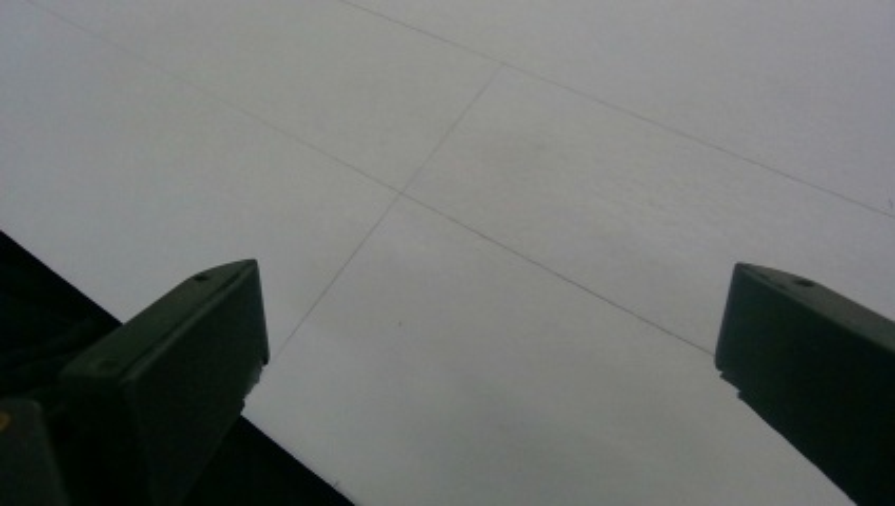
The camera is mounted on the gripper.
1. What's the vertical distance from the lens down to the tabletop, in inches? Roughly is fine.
approx. 7 inches
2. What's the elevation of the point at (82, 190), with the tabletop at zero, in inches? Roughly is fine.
approx. 0 inches
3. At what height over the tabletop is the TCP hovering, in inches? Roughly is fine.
approx. 3 inches
